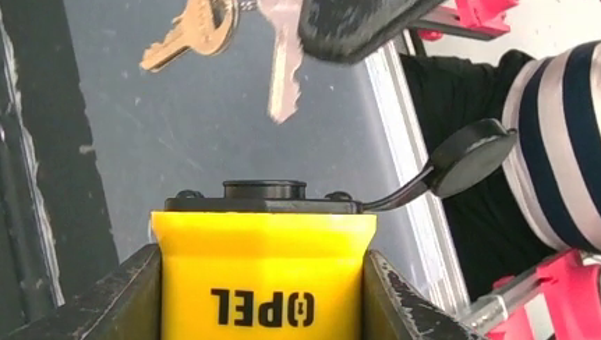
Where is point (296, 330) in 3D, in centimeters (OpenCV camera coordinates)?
(-0.1, 3.3, 12.4)

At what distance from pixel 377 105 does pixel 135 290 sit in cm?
63.9

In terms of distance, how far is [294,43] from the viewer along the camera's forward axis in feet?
0.441

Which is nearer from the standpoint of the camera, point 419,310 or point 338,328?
point 419,310

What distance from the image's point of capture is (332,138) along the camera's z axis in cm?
64.4

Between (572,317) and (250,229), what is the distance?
867mm

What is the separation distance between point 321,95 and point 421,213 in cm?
20.6

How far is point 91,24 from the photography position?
0.454m

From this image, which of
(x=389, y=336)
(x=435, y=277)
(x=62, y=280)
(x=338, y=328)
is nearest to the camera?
(x=389, y=336)

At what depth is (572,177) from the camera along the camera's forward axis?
2.882ft

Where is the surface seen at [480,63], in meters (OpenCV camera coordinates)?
(0.324, -0.192, 1.079)

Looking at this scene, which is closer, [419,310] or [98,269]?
[419,310]

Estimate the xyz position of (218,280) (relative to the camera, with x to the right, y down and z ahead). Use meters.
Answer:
(-0.017, 0.023, 0.124)

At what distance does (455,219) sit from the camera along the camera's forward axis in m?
1.065

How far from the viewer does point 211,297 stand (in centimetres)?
12.4

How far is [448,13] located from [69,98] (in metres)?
0.635

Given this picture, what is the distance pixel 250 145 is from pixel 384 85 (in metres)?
0.271

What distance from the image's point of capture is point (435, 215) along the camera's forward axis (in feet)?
2.515

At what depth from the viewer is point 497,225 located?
1016 millimetres

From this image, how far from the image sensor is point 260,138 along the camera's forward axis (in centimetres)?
56.0

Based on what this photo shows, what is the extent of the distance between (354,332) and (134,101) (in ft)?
1.244

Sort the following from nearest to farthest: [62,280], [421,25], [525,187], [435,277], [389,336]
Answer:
[389,336] → [62,280] → [435,277] → [421,25] → [525,187]

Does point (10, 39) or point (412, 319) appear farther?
point (10, 39)
